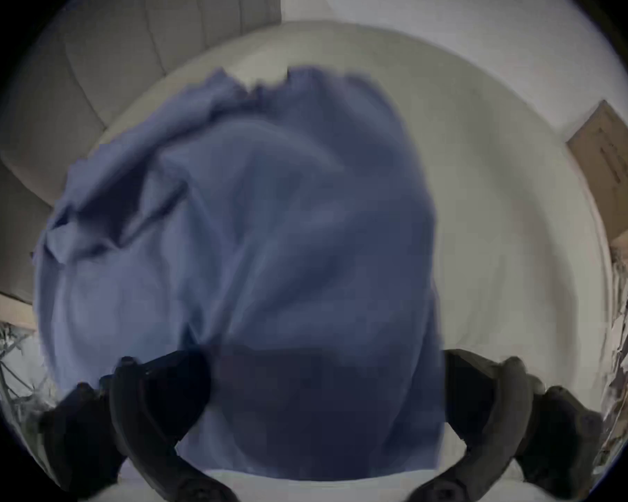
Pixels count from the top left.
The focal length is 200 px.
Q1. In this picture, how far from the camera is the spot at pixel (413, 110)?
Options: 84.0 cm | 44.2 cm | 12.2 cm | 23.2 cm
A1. 23.2 cm

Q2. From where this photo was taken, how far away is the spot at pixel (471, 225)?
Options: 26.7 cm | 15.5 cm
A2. 15.5 cm

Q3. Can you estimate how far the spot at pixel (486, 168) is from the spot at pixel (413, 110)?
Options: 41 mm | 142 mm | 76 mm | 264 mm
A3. 142 mm

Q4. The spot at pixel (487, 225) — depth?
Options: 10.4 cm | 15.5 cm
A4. 15.5 cm

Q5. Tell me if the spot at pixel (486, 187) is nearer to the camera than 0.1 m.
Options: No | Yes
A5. No

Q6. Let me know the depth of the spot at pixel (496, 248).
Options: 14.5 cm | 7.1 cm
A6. 14.5 cm

